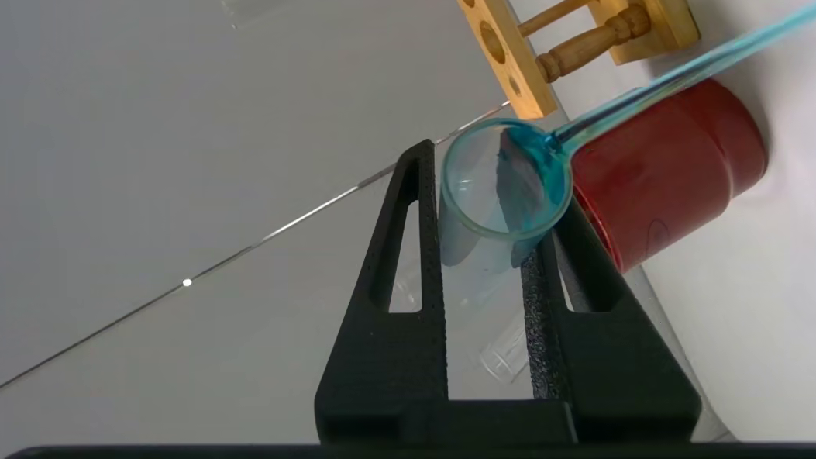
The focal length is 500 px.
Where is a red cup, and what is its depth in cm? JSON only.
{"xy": [662, 170], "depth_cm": 22.9}
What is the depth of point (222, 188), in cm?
43.2
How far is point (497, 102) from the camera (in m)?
0.46
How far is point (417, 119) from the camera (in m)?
0.45
